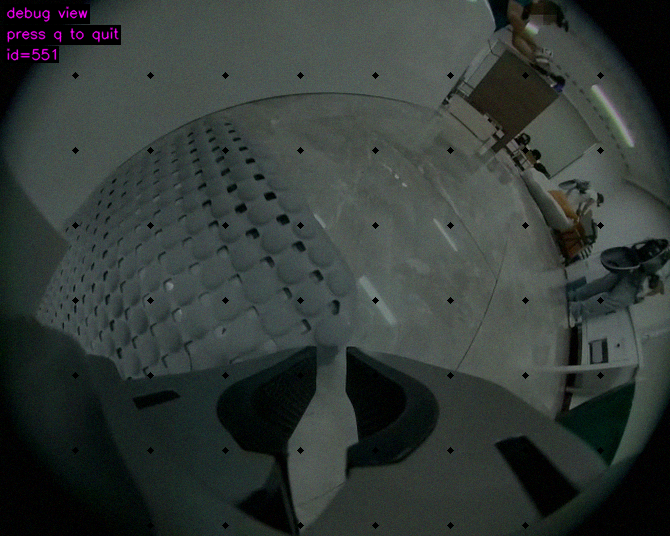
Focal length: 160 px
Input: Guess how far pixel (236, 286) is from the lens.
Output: 10.5 cm
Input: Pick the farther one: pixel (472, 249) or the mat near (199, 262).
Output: pixel (472, 249)
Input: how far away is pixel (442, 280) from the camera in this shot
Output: 15.2 cm
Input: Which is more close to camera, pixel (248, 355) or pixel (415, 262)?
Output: pixel (248, 355)
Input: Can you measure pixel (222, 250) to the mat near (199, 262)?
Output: 2.2 cm
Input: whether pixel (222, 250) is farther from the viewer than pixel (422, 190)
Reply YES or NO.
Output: NO
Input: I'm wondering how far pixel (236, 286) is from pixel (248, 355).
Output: 5.1 cm
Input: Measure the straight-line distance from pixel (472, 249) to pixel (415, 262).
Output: 12.7 cm
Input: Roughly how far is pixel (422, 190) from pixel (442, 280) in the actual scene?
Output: 13.2 cm
